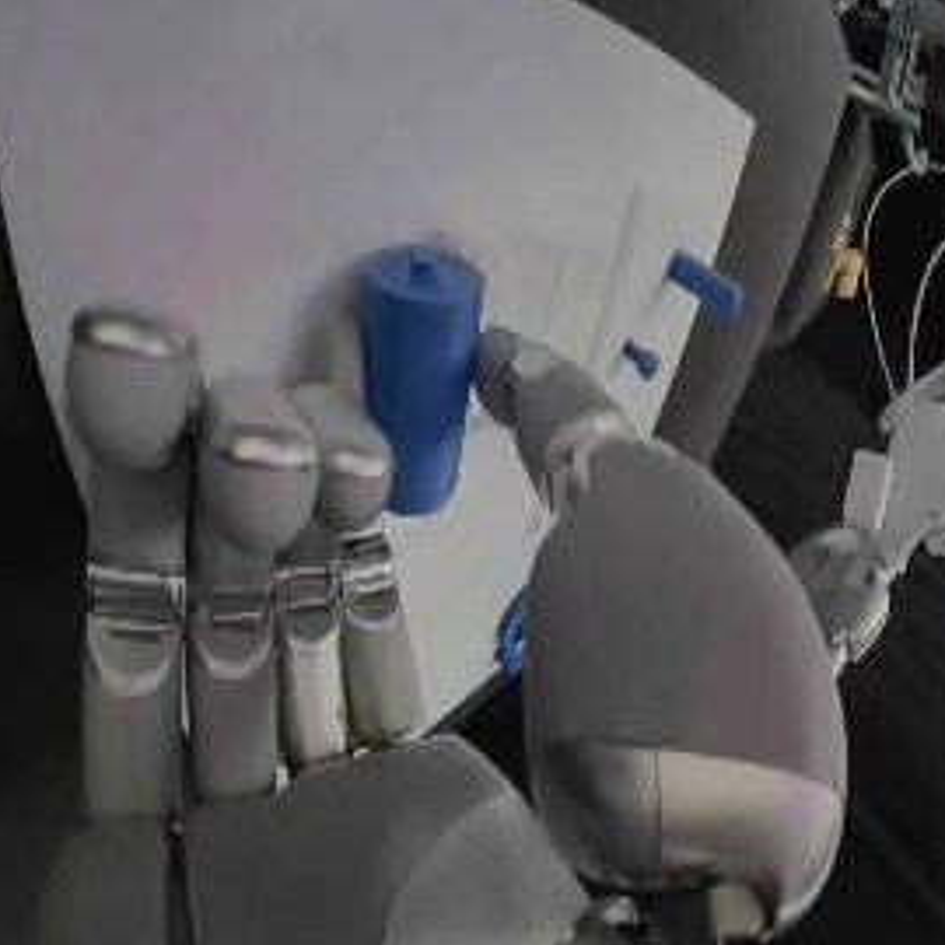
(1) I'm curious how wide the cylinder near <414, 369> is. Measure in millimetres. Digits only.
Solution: 28
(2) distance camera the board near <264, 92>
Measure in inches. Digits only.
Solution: 3.4
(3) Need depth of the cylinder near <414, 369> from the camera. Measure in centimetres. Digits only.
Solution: 11.5
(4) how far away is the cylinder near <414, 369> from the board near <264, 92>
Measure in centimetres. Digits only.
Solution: 6.3
